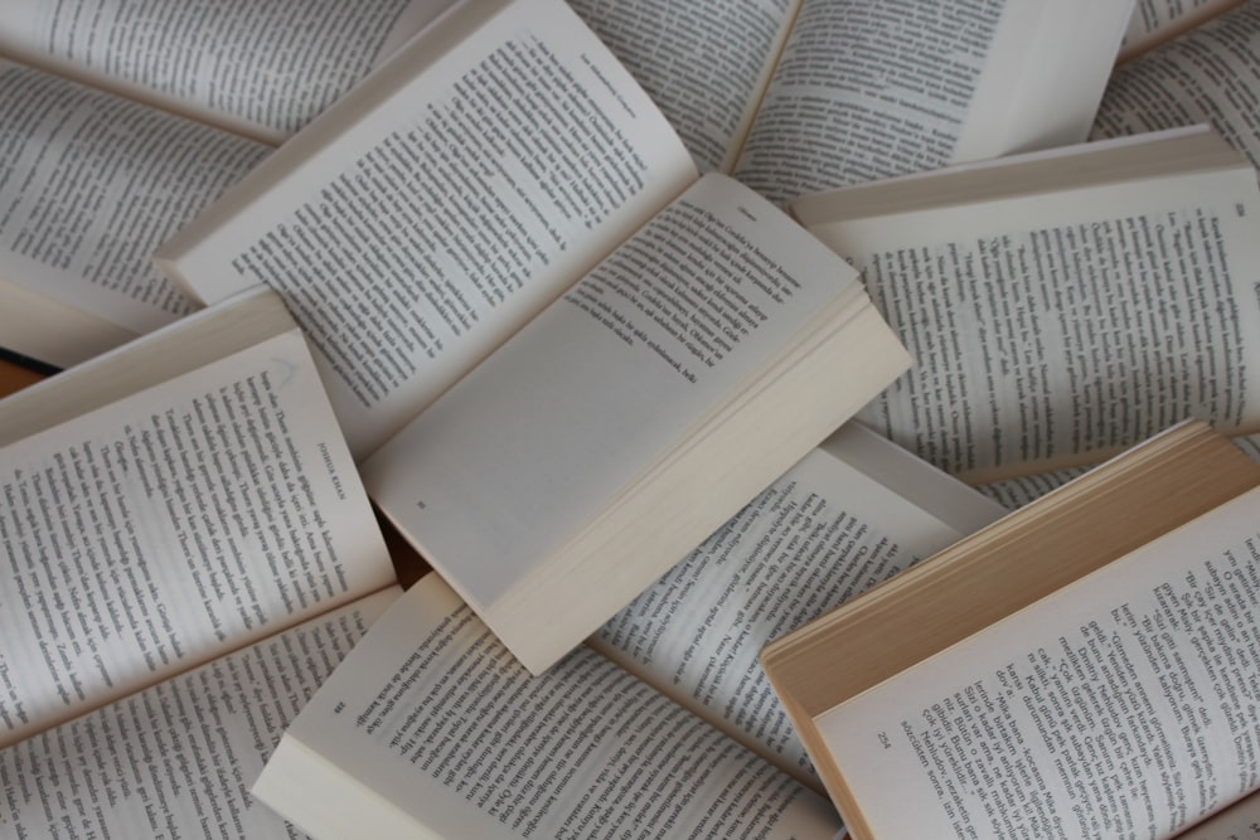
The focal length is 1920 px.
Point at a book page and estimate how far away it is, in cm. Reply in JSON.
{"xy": [601, 404], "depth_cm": 75.1}
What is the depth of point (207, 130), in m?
0.851
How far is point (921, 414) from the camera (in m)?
0.799
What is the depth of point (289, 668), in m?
0.741
